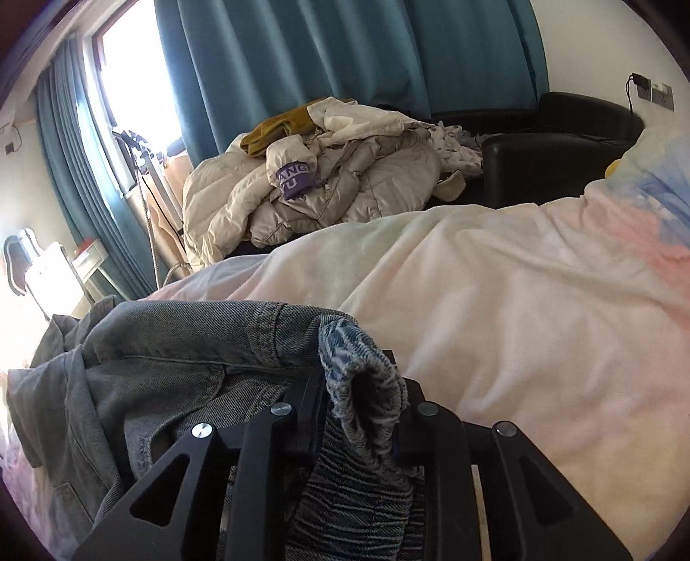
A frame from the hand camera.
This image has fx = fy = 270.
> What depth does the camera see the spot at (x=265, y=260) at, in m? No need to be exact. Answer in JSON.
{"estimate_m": 0.25}
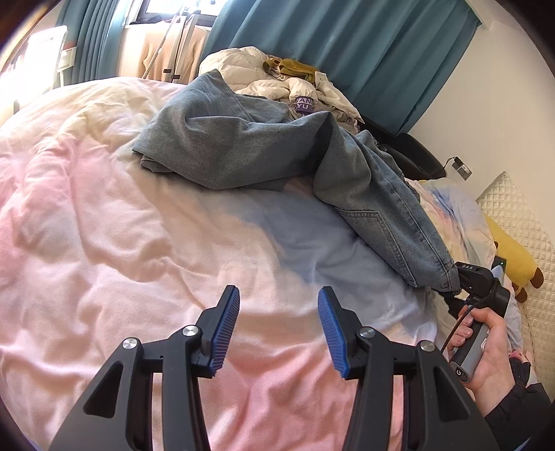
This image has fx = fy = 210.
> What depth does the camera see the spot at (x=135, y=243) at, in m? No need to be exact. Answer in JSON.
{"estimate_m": 0.16}
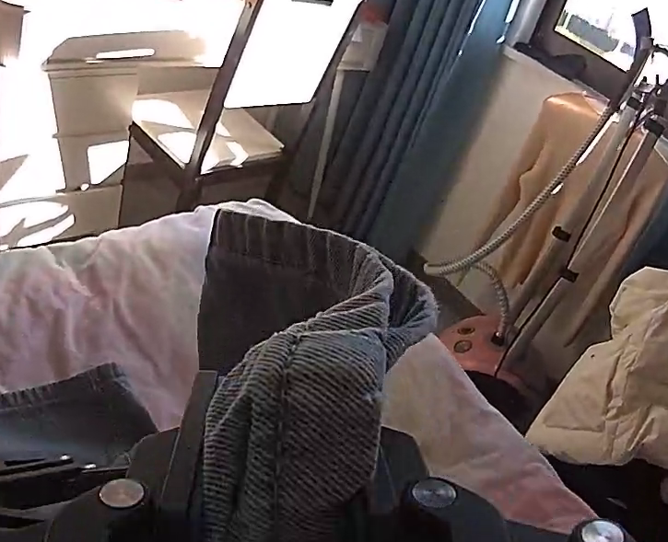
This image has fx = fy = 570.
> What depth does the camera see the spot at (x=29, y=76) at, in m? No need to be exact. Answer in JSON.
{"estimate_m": 1.03}
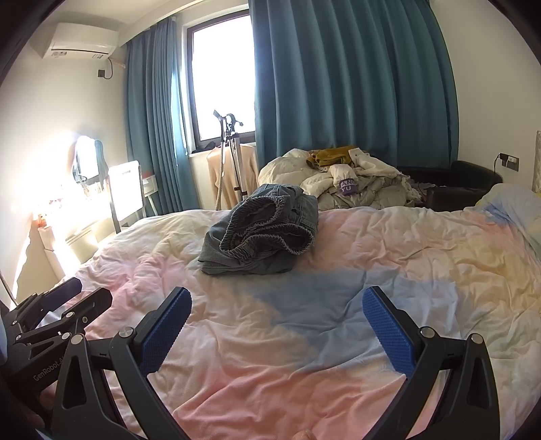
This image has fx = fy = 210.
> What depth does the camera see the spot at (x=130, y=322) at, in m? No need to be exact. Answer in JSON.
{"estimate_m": 0.28}
